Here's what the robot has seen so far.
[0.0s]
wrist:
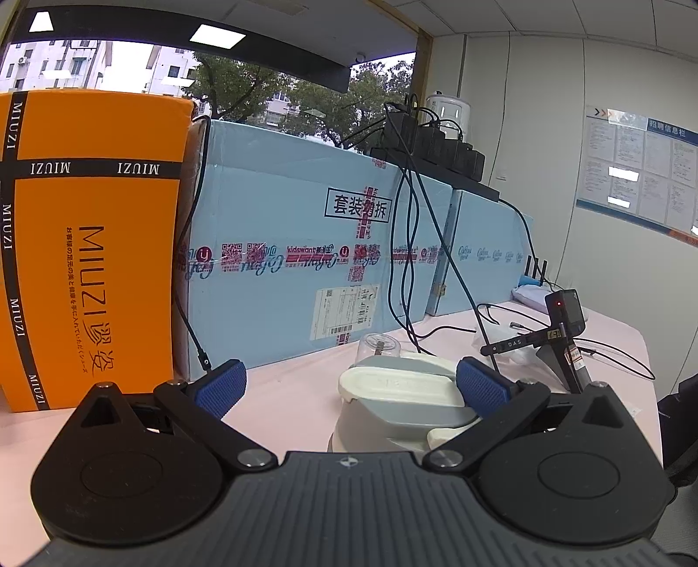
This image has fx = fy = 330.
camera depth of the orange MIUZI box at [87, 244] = 0.20 m
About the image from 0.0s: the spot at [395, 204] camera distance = 0.50 m
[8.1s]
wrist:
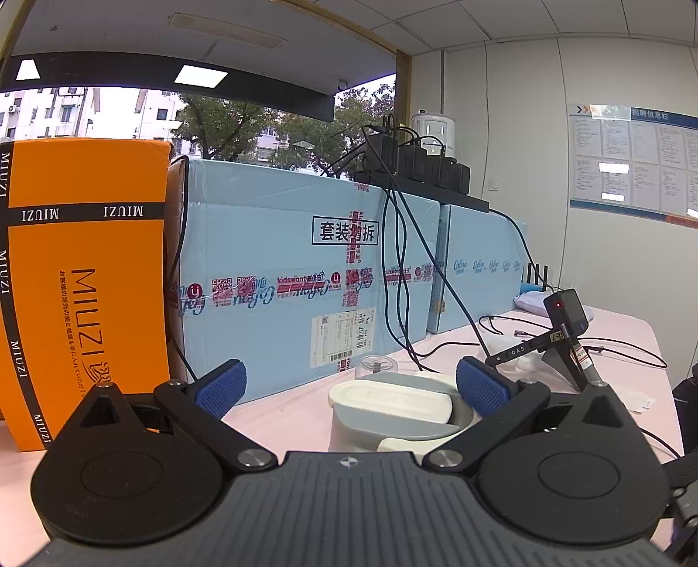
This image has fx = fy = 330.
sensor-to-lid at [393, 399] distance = 0.13 m
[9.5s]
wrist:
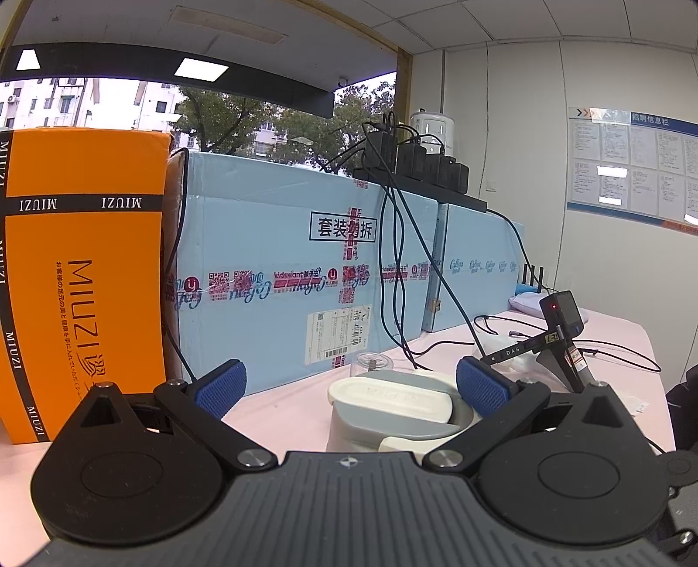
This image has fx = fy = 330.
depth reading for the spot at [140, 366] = 0.27 m
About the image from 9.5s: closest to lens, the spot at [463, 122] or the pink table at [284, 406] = the pink table at [284, 406]
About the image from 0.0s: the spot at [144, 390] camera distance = 0.28 m
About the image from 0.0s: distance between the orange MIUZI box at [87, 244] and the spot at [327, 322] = 0.34 m
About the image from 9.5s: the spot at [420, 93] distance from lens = 2.72 m
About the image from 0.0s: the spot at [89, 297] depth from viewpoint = 0.22 m
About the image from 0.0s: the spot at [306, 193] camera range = 0.38 m
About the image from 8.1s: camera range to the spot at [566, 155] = 1.89 m
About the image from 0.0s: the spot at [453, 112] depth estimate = 2.07 m
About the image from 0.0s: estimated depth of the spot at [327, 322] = 0.48 m
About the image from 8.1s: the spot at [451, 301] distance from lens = 0.72 m
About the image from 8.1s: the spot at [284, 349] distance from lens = 0.41 m
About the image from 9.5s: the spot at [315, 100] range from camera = 3.83 m
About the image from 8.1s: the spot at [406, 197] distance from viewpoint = 0.54 m
